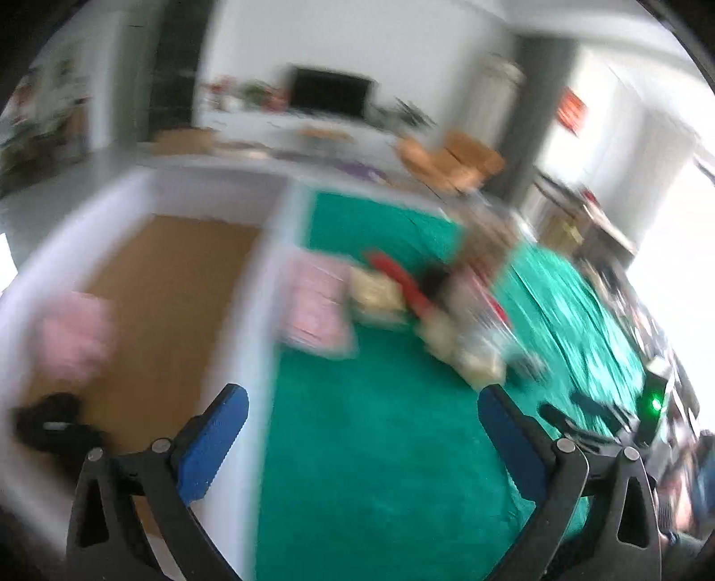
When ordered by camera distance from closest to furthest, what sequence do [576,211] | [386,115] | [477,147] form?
1. [576,211]
2. [477,147]
3. [386,115]

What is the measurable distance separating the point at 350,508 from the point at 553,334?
1.561 ft

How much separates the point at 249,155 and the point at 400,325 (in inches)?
98.61

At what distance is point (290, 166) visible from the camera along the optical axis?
2100mm

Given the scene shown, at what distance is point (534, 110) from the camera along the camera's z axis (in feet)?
5.61

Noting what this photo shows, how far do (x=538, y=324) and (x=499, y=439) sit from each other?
46.2cm

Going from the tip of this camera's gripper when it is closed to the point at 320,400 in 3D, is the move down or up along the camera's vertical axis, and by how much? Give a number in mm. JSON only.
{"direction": "down", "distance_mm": 54}

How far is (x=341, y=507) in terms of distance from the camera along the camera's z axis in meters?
0.18

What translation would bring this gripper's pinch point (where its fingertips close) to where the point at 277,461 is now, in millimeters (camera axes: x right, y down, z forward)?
(-70, 94, 66)

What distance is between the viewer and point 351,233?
48.3cm

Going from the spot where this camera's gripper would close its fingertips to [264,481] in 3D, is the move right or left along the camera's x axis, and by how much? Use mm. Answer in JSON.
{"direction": "left", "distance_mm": 78}

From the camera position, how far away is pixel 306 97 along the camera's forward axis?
6.912 feet

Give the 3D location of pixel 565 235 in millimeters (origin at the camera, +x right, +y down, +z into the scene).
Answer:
(1719, -605, 1798)

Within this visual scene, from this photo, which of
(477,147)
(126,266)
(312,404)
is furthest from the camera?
(477,147)

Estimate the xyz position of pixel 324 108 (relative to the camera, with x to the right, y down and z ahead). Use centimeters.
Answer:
(-36.7, -197.5, 220.8)

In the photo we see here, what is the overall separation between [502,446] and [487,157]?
2.44 metres

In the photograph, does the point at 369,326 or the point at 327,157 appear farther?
the point at 327,157

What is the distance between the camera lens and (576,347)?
434 millimetres

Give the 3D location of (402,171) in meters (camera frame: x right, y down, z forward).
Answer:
(0.425, -1.393, 2.582)

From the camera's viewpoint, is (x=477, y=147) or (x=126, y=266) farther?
(x=477, y=147)

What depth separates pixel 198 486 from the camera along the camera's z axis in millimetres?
60

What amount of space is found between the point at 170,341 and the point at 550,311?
665mm

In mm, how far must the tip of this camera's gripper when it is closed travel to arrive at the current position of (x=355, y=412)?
137

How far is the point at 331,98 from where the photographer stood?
2.14 meters

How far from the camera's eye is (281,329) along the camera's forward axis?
28.9 cm

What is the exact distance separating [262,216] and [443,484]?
1.450 ft

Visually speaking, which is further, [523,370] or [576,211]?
[576,211]
